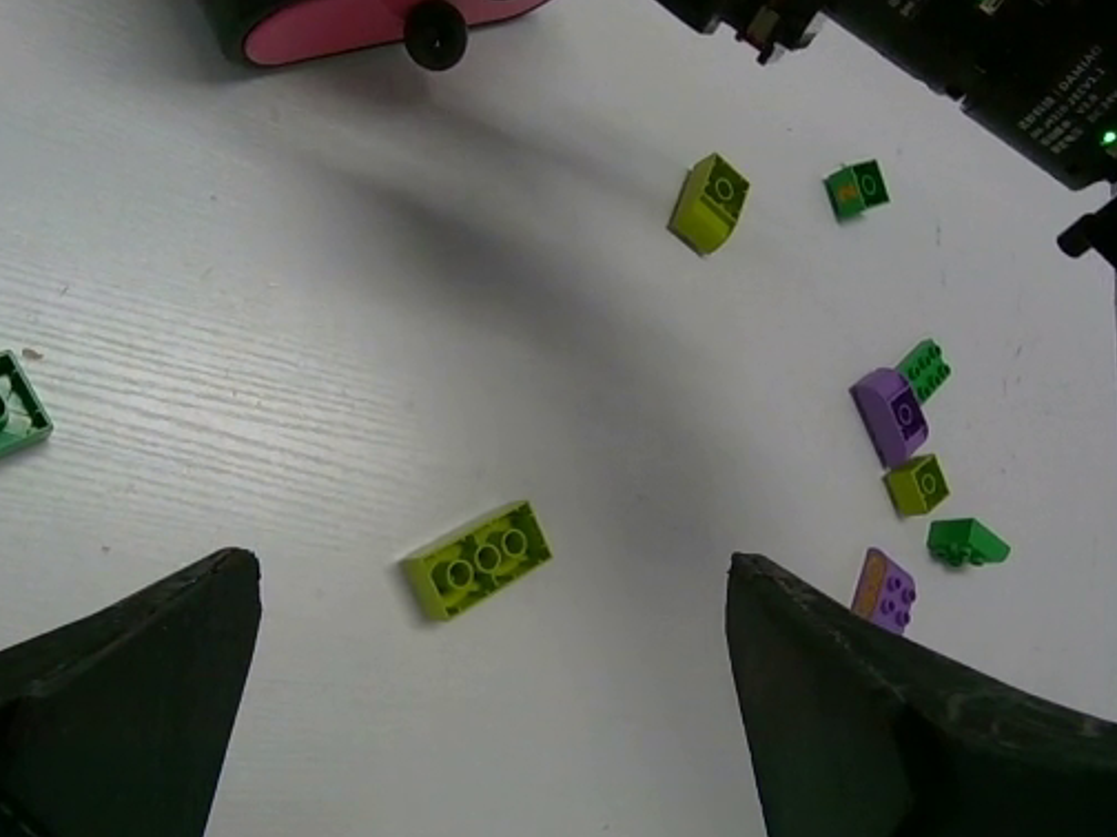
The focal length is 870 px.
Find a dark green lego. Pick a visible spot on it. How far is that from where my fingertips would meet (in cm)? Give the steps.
Where the fingertips would meet: pixel (488, 571), depth ≈ 14.9 cm
Dark green lego: pixel (958, 543), depth ≈ 59.6 cm
Forward = object depth − fingertip depth = 59.6 − 14.9 = 44.7 cm
Right of the fingertips ≈ 30.8 cm
Down from the fingertips ≈ 3.2 cm
Distance = √(forward² + right² + down²) = √(44.7² + 30.8² + 3.2²) = 54.4 cm
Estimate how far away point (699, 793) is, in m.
0.477
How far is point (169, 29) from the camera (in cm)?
37.4
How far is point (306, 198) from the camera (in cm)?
39.9
